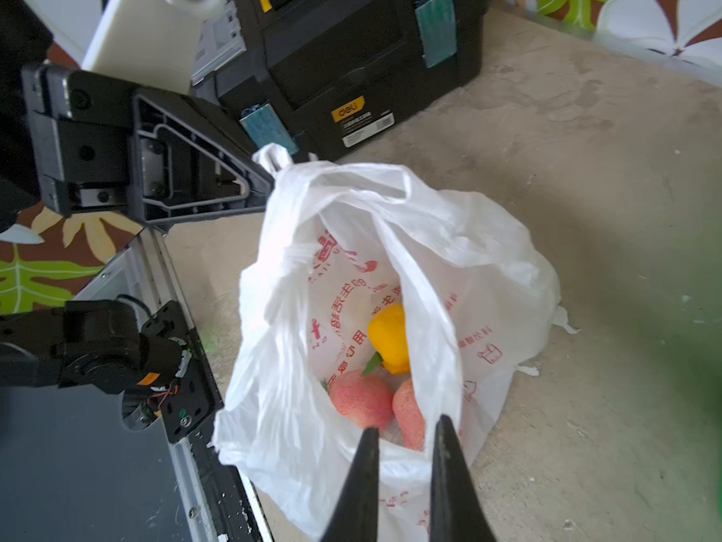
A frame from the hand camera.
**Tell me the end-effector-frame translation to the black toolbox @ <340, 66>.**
Move 5.7cm to the left, 13.2cm up and 39.3cm forward.

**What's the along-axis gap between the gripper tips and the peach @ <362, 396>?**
15.1cm from the fingertips.

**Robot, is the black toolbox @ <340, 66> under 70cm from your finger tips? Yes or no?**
Yes.

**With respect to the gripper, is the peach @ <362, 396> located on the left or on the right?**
The peach @ <362, 396>? left.

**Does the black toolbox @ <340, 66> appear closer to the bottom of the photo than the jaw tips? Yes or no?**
No.

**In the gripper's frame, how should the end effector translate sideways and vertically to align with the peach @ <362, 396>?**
To line the gripper up with the peach @ <362, 396> in its own frame, it should move 2.2cm to the left and 14.6cm down.

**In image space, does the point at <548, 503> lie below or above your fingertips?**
In the photo, the point at <548, 503> is below the fingertips.

